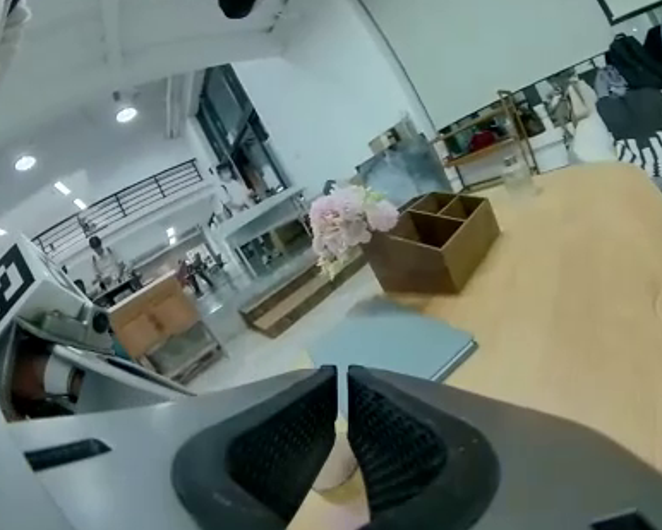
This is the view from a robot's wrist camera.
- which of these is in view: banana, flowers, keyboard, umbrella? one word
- Flowers
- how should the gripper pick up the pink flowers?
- Grip them gently and low down so the petals don't get crushed.
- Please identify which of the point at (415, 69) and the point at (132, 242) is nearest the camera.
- The point at (415, 69)
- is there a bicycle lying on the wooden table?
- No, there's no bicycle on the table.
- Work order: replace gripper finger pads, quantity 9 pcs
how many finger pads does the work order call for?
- 9 pcs
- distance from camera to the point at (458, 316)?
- Approx. 1.0 ft
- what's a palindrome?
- It's a word or phrase that reads the same forwards and backwards, like "level".
